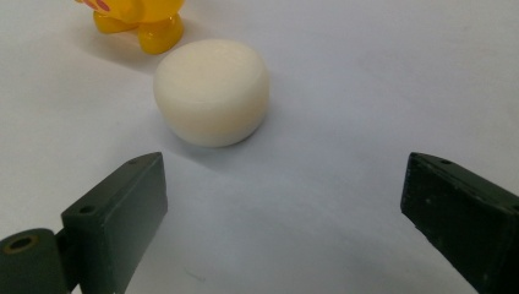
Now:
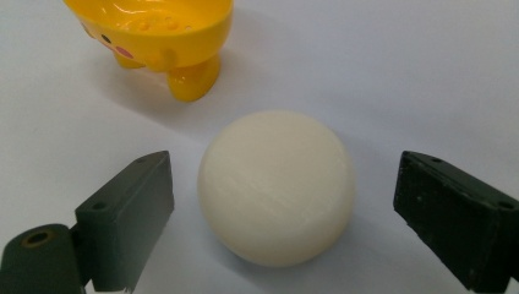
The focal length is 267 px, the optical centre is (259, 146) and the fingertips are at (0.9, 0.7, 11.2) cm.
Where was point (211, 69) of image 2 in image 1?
[174, 31]
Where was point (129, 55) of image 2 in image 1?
[105, 7]
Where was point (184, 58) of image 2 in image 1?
[150, 9]
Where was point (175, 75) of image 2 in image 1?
[144, 30]
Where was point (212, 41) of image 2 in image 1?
out of view
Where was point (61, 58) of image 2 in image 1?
[47, 25]
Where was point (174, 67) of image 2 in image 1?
[142, 22]
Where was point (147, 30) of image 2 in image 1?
out of view
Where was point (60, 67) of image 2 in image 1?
[46, 32]
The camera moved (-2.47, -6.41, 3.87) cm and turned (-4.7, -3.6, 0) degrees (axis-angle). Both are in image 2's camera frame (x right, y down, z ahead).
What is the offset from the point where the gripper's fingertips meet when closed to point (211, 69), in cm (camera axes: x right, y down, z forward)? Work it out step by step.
Same point in image 1: (174, 31)
Lens distortion: small
Without the rotation = (174, 31) rotated by (4.7, 3.6, 0) degrees = (189, 6)
Shift in y = 6 - 69 = -63 px
Pixels from centre = 6 - 146 = -140 px
Depth = (focal length · move down - pixels from centre · move ahead) / shift = (267 · (-6.41) - (-140) · 3.87) / (-63) = (-1711.47 - (-541.8)) / (-63) = -1169.67 / (-63) = 18.6 cm
Right of the camera = (x - centre x) · depth / focal length = (211 - 259) · 18.6 / 267 = -3.3 cm
Down from the camera = (y - centre y) · depth / focal length = (69 - 146) · 18.6 / 267 = -5.4 cm
Offset = (right, down, depth) - fingertips = (-3.3, -5.4, 18.6) - (0.9, 0.7, 11.2) = (-4.2, -6.1, 7.4) cm
Between the fingers? no
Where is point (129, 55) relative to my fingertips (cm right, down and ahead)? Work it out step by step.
Same point in image 1: (105, 7)
Lens distortion: small
Without the rotation = (105, 7) rotated by (4.7, 3.6, 0) degrees = (120, -17)
Shift in y = -17 - 55 = -72 px
Pixels from centre = -17 - 146 = -163 px
Depth = (focal length · move down - pixels from centre · move ahead) / shift = (267 · (-6.41) - (-163) · 3.87) / (-72) = (-1711.47 - (-630.81)) / (-72) = -1080.66 / (-72) = 15.0 cm
Right of the camera = (x - centre x) · depth / focal length = (129 - 259) · 15.0 / 267 = -7.3 cm
Down from the camera = (y - centre y) · depth / focal length = (55 - 146) · 15.0 / 267 = -5.1 cm
Offset = (right, down, depth) - fingertips = (-7.3, -5.1, 15.0) - (0.9, 0.7, 11.2) = (-8.2, -5.8, 3.8) cm
Between the fingers? no
